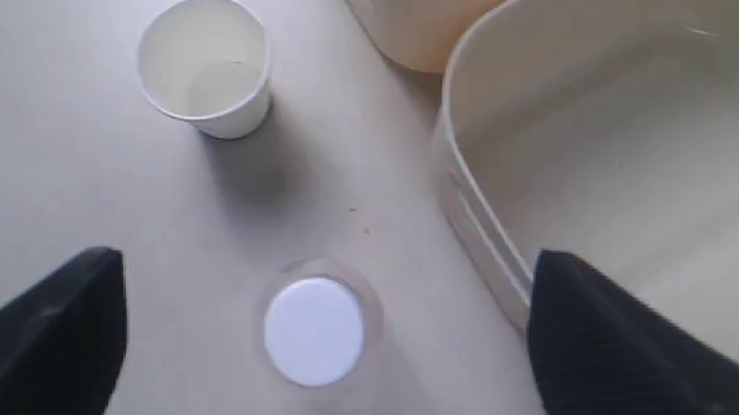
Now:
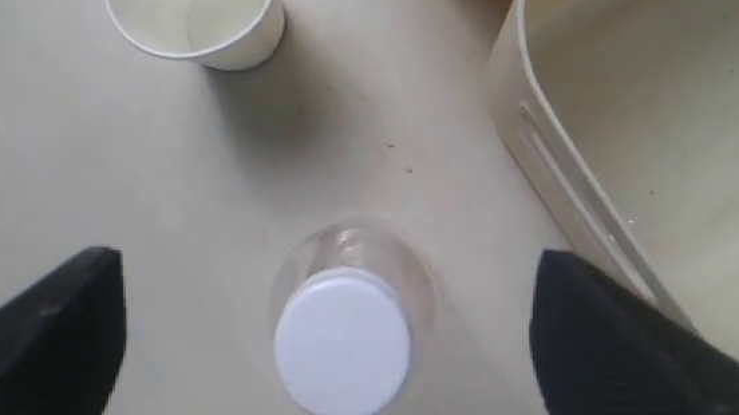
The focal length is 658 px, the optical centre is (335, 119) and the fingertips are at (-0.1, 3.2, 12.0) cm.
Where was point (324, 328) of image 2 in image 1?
[301, 315]
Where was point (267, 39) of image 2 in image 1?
[255, 114]
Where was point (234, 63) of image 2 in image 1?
[228, 131]
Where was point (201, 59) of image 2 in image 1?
[202, 124]
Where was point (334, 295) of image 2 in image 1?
[309, 292]
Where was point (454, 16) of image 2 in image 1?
[406, 108]
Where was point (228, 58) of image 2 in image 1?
[224, 125]
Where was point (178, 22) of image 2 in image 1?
[184, 93]
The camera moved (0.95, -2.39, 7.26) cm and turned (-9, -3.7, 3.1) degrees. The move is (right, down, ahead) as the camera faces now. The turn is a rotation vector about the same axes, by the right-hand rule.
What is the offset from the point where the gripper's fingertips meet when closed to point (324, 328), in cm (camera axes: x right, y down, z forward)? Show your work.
Same point in image 1: (301, 315)
Lens distortion: small
Without the rotation = (301, 315) rotated by (9, 3.7, -3.1) degrees = (352, 207)
Shift in y = 207 - 328 = -121 px
Pixels from centre = 207 - 119 = 88 px
Depth = (focal length * move down - pixels from centre * move ahead) / shift = (658 * (-2.39) - 88 * 7.26) / (-121) = (-1572.62 - 638.88) / (-121) = -2211.5 / (-121) = 18.3 cm
Right of the camera = (x - centre x) * depth / focal length = (324 - 335) * 18.3 / 658 = -0.3 cm
Down from the camera = (y - centre y) * depth / focal length = (328 - 119) * 18.3 / 658 = 5.8 cm
Offset = (right, down, depth) - fingertips = (-0.3, 5.8, 18.3) - (-0.1, 3.2, 12.0) = (-0.2, 2.6, 6.3) cm
If I closed now, would that point be between the fingertips? no
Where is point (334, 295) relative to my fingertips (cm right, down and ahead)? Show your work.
Same point in image 1: (309, 292)
Lens distortion: small
Without the rotation = (309, 292) rotated by (9, 3.7, -3.1) degrees = (358, 185)
Shift in y = 185 - 295 = -110 px
Pixels from centre = 185 - 119 = 66 px
Depth = (focal length * move down - pixels from centre * move ahead) / shift = (658 * (-2.39) - 66 * 7.26) / (-110) = (-1572.62 - 479.16) / (-110) = -2051.78 / (-110) = 18.7 cm
Right of the camera = (x - centre x) * depth / focal length = (334 - 335) * 18.7 / 658 = 0.0 cm
Down from the camera = (y - centre y) * depth / focal length = (295 - 119) * 18.7 / 658 = 5.0 cm
Offset = (right, down, depth) - fingertips = (0.0, 5.0, 18.7) - (-0.1, 3.2, 12.0) = (0.1, 1.8, 6.7) cm
If I closed now, would that point be between the fingertips? no
